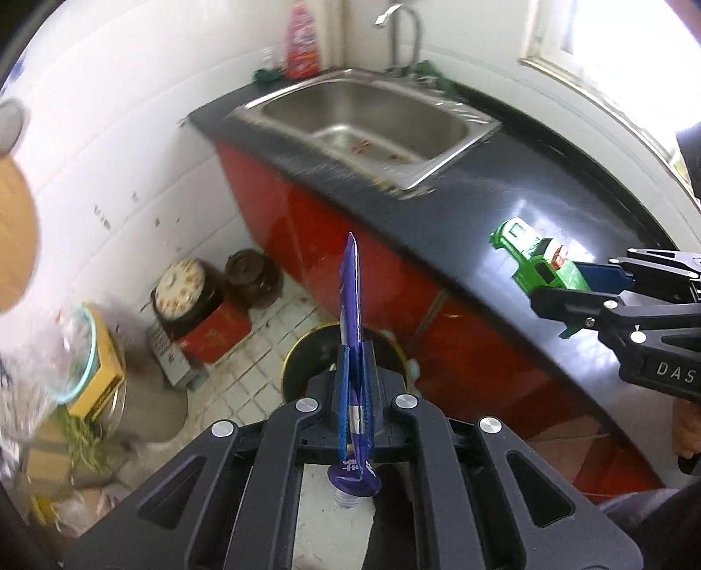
Query: How far does the camera sit from pixel (327,197)? [cm] Roughly is fine.
Result: I'd estimate 35 centimeters.
Query: Please compute the straight-line distance between pixel (445,338) and pixel (503,171). [cm] Roughly is fine.
Result: That's roughly 31 centimeters.
Query: how far away is pixel (267,302) from pixel (327,197)
[cm] Roughly is fine.
Result: My estimate is 80 centimeters.
